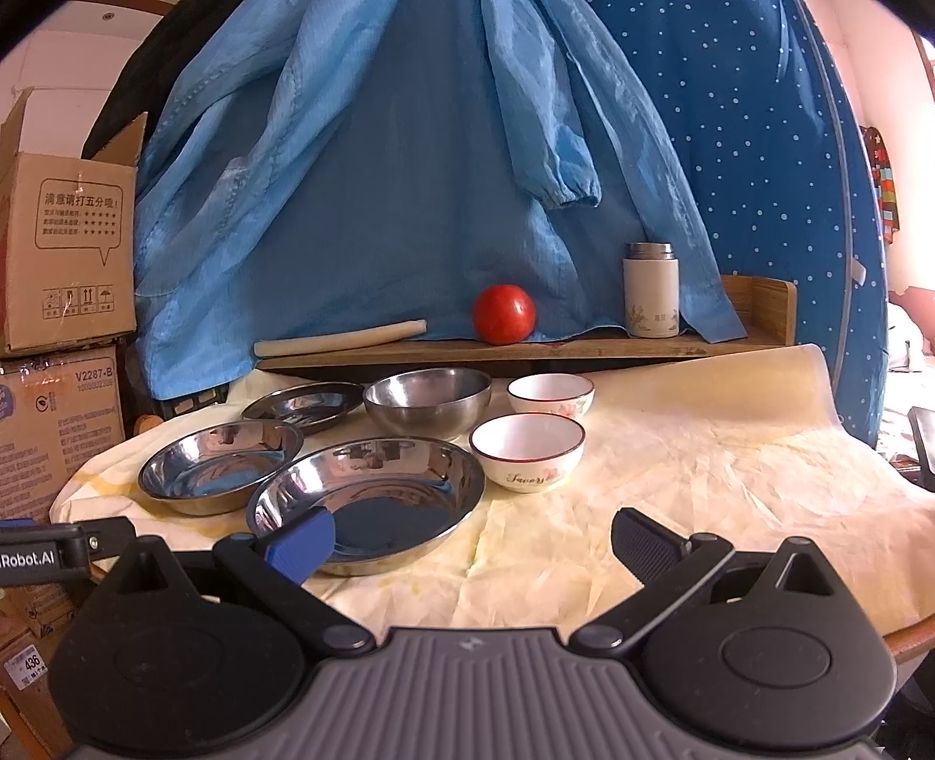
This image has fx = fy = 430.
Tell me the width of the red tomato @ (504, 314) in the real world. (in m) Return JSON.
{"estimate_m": 0.072}
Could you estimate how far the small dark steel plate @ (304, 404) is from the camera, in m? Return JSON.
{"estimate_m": 0.519}
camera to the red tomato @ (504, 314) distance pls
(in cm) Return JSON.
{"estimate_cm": 46.7}
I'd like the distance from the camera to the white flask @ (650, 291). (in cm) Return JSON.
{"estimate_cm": 44.7}
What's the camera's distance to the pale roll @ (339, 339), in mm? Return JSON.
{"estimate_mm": 532}
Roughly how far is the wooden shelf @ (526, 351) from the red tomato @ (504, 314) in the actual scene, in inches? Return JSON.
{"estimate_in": 1.9}
